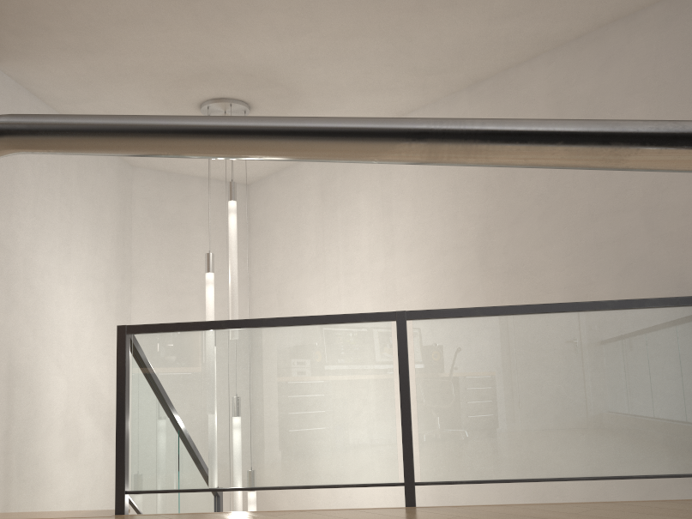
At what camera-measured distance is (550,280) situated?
4.73 meters

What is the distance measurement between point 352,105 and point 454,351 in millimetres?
2433

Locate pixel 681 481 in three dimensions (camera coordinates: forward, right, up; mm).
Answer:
(3980, 1772, -1174)

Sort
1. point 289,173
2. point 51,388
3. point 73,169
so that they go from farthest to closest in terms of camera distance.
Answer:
point 289,173
point 73,169
point 51,388

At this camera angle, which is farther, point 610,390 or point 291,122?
point 610,390

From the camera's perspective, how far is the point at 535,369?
154 inches

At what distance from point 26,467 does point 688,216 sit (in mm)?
4282

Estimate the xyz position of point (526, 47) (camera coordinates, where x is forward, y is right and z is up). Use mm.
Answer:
(4826, 1151, 1346)

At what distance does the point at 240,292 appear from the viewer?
7481mm

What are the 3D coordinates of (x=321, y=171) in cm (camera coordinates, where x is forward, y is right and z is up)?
(676, -22, 78)

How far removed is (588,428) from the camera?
12.6 feet

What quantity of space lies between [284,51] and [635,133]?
4742mm

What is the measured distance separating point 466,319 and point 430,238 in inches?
66.3

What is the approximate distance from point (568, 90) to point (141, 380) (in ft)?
10.1

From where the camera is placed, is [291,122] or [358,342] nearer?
[291,122]

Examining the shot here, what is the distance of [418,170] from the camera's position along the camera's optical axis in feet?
18.9

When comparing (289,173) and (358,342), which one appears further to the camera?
(289,173)

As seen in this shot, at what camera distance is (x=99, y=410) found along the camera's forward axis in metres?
6.01

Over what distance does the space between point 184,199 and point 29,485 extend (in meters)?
3.13

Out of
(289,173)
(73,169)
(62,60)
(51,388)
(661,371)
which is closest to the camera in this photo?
(661,371)

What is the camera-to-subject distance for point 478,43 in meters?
4.74

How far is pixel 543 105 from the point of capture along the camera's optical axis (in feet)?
16.0

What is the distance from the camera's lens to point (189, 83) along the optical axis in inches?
205
